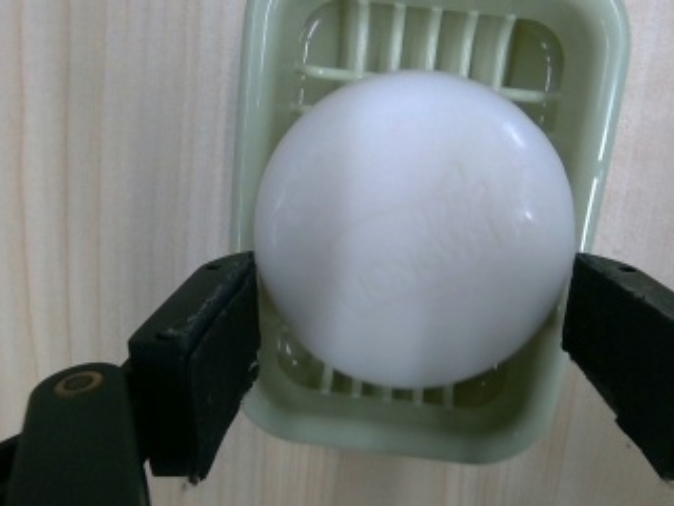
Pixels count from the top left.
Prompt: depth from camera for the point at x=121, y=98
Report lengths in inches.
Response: 5.6 in.

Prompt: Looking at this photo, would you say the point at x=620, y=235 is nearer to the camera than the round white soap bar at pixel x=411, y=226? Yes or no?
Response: no

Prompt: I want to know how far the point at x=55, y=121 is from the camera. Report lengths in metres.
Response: About 0.147 m.

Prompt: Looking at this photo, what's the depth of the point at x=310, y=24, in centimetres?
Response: Roughly 12.0 cm.

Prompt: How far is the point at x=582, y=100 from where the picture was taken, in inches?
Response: Looks like 3.9 in.

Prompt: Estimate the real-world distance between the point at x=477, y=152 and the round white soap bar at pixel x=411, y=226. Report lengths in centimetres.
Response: approx 1.8 cm

